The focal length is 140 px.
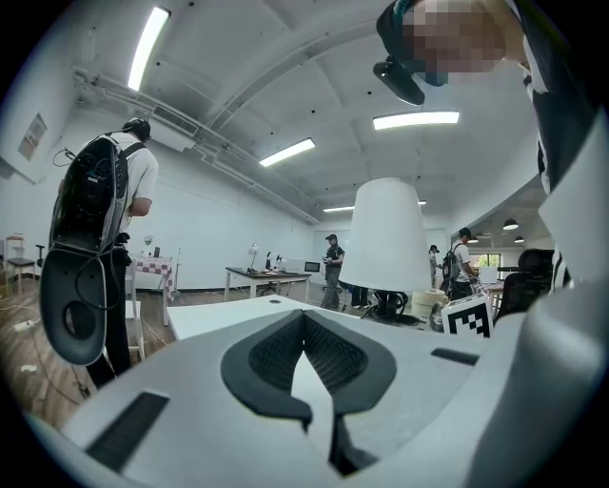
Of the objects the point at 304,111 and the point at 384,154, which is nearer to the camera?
the point at 304,111

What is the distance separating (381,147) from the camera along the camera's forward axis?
274.9 cm

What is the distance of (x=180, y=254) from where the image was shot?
7.921 ft

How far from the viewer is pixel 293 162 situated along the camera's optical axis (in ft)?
12.121

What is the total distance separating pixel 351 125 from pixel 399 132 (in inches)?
40.43

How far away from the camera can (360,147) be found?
2.869m

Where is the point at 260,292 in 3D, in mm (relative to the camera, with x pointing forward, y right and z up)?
(3585, -1165, -1284)

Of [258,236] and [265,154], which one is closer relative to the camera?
[265,154]

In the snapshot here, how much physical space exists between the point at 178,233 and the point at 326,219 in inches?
205.22

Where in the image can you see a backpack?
[96,229]

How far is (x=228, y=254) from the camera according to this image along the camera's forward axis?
336.9 cm

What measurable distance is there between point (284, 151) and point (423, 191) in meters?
4.932

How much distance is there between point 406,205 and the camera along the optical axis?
182 mm

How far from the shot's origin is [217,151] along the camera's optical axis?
2.319 m

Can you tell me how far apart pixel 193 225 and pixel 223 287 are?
1635 millimetres

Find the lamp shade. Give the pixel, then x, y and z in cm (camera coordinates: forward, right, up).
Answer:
(386,234), at (17.8, 11.1, 1.1)

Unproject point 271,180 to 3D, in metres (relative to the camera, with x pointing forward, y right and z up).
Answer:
(4.199, -1.021, 1.948)

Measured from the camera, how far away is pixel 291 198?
506.5cm

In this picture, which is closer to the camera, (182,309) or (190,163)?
(182,309)
